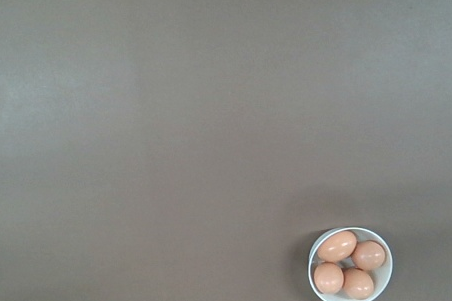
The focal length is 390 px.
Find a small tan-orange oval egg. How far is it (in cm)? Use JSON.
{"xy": [338, 246], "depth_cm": 53.8}
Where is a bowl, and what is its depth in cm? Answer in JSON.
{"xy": [380, 274], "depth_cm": 55.1}
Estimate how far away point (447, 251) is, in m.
0.58
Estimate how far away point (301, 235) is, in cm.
57.2
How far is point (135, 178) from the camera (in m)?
0.55
